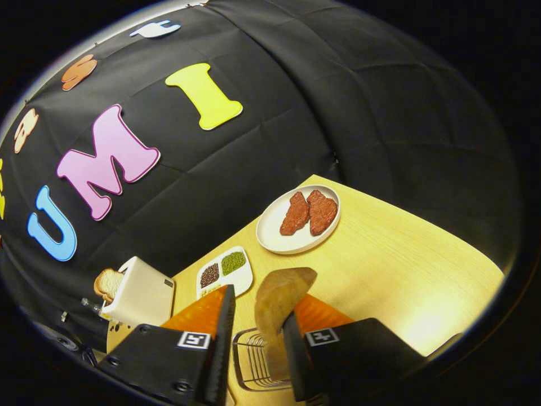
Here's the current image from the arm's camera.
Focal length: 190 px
Let me know the depth of the white toaster seen at <141, 293>. (Unit: m) Digits only.
Answer: 0.301
Is it the plate seen at <273, 239> or the wooden table seen at <397, 270> that's closer to the camera?
Answer: wooden table
depth of point <279, 100>
(Unit: m) Digits only.
Answer: 0.593
Distance of the wooden table seen at <397, 270> relative to the white toaster seen at <141, 293>, in m? Digits only.
Answer: 0.529
